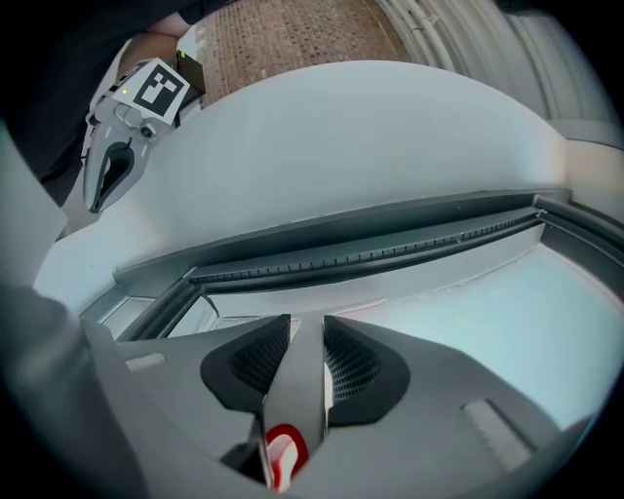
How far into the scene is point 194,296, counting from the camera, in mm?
190 millimetres
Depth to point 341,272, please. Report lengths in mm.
183 millimetres
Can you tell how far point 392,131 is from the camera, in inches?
7.1 inches
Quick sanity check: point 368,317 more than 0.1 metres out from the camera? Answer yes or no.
Yes
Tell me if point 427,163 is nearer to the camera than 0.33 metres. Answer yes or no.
Yes
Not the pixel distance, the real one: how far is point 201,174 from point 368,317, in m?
0.364 metres
